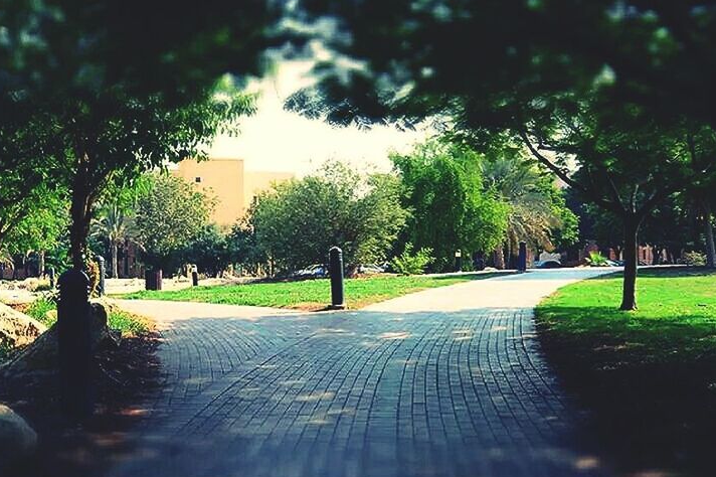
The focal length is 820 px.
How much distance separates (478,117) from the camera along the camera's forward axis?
1008cm

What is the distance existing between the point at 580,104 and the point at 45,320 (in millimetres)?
10486

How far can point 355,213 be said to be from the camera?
3606cm

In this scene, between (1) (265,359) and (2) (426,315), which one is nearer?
(1) (265,359)

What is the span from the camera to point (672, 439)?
5765 millimetres

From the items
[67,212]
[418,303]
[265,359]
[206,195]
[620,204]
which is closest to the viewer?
[265,359]

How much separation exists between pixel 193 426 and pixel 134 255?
5606cm

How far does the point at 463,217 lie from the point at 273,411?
38.6 metres

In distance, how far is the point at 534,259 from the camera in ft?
258

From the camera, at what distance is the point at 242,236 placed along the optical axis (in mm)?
45625

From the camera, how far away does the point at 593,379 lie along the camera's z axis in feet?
26.8

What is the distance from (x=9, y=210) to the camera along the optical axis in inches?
674

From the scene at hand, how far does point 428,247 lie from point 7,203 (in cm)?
3089

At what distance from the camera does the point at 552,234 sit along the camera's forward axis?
2639 inches

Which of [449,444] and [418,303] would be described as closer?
[449,444]

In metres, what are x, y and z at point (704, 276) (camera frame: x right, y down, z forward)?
(12.57, 1.39, 30.36)

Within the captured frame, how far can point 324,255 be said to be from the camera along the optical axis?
118ft

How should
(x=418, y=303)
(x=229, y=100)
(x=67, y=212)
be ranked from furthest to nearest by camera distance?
(x=67, y=212)
(x=418, y=303)
(x=229, y=100)

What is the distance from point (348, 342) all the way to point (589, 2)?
7.72m

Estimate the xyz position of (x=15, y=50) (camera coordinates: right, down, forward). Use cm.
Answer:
(-190, -104, 450)

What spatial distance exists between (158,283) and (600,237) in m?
31.4

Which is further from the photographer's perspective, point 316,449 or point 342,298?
point 342,298

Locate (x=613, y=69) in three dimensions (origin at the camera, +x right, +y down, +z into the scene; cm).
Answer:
(156, -103, 513)
